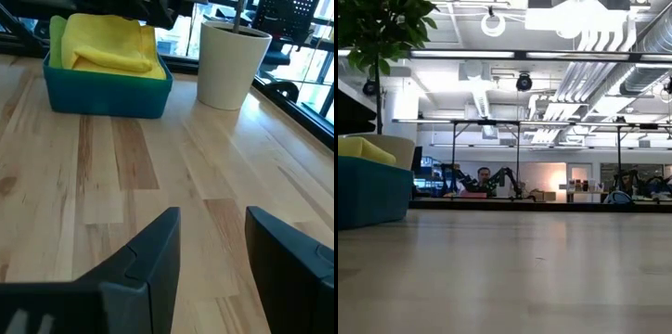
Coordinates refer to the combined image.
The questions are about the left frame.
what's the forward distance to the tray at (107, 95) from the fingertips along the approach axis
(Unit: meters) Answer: Looks like 0.347 meters.
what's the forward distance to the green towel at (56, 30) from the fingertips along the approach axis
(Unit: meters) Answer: Looks like 0.367 meters.
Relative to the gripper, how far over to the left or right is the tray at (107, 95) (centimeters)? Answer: Probably 12.7 centimeters left.
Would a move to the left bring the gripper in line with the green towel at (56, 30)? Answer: yes
